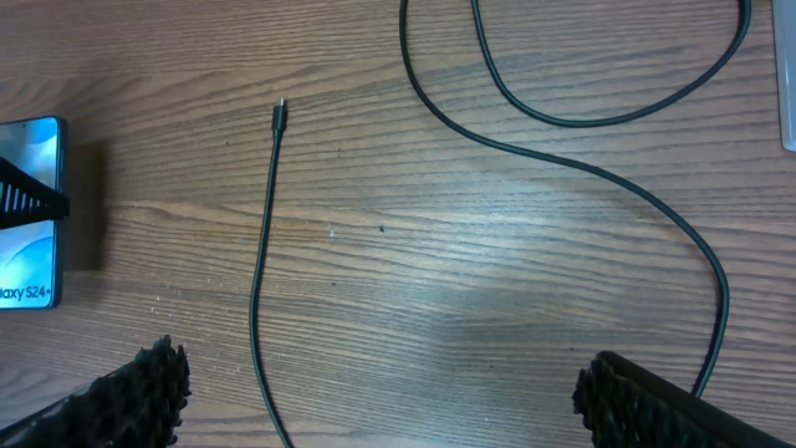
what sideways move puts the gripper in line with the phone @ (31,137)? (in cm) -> 30.2 cm left
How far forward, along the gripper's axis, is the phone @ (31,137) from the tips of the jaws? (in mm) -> 256 mm
